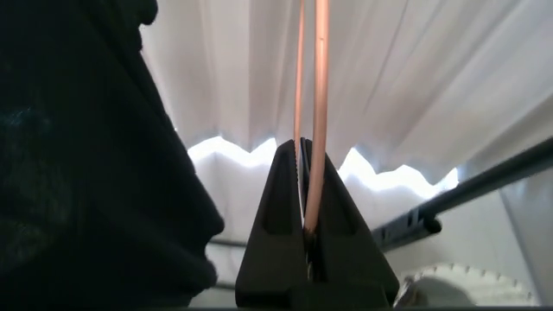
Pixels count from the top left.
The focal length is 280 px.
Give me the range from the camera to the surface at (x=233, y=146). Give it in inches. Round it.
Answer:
46 in
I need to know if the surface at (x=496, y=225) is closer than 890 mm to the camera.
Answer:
No
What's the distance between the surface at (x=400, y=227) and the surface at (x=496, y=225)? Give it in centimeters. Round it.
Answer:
104 cm
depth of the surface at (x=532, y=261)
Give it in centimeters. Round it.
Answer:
104 cm
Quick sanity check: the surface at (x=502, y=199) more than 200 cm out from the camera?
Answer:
No
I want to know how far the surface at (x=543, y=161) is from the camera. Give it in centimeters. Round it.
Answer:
24 cm
